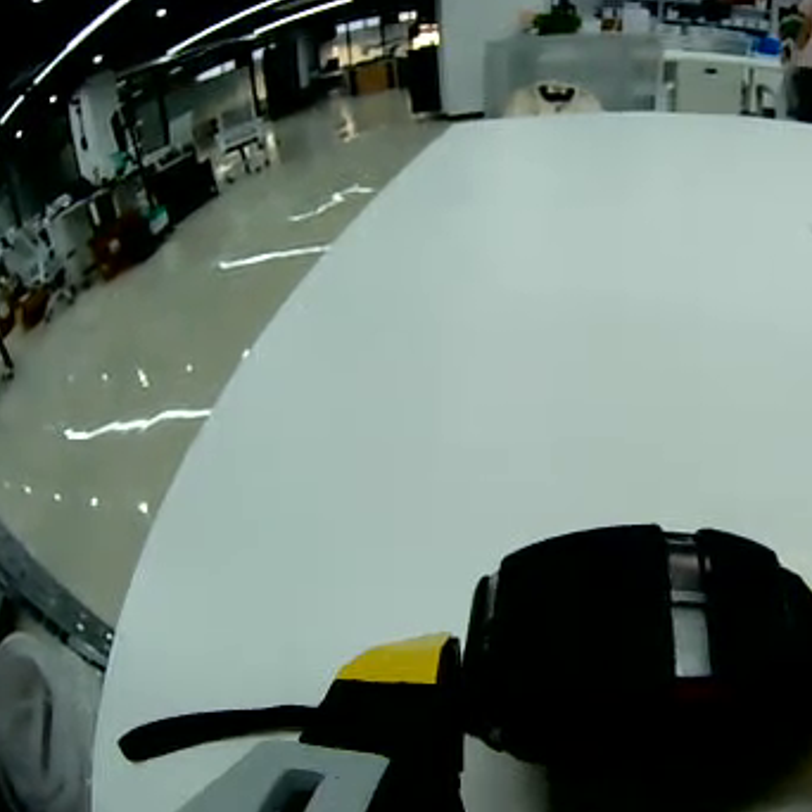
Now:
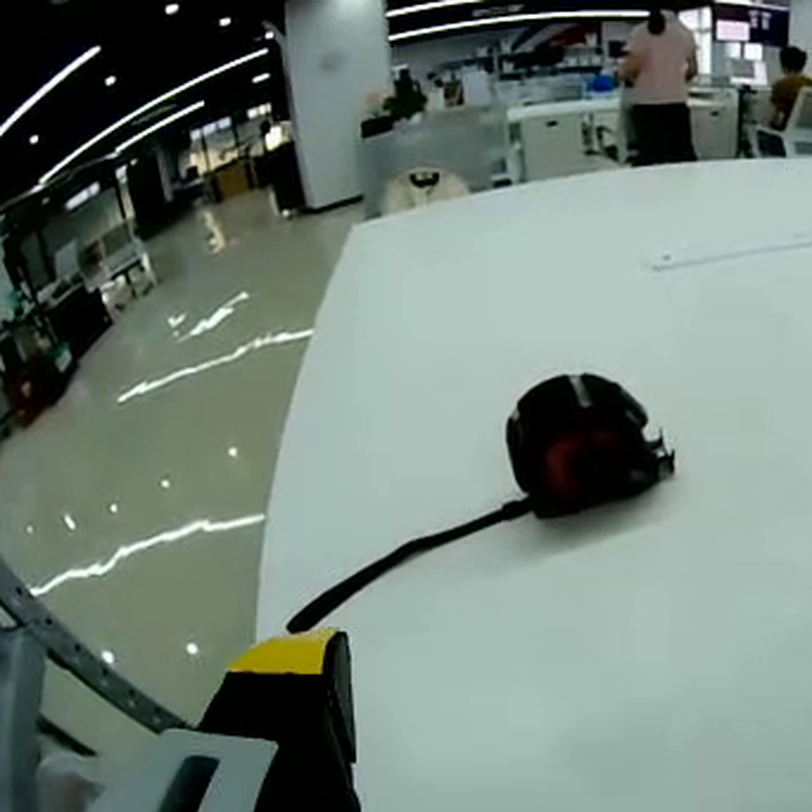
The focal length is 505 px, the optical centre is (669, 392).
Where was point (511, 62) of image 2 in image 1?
[676, 10]
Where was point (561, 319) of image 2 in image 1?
[677, 300]
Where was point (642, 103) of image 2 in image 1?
[810, 67]
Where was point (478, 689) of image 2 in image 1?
out of view
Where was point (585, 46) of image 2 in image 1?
[753, 9]
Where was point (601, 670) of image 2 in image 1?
out of view
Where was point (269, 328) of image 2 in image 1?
hidden
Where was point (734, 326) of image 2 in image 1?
out of view
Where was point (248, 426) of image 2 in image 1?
hidden
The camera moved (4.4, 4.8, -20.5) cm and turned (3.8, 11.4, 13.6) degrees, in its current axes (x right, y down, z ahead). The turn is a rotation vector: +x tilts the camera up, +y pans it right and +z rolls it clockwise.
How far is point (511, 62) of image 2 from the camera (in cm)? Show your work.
In image 1: (676, 10)
Lens distortion: too large to triangulate
Depth: about 486.5 cm
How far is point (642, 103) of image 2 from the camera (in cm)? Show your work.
In image 1: (810, 67)
Lens distortion: too large to triangulate
Depth: about 290.4 cm
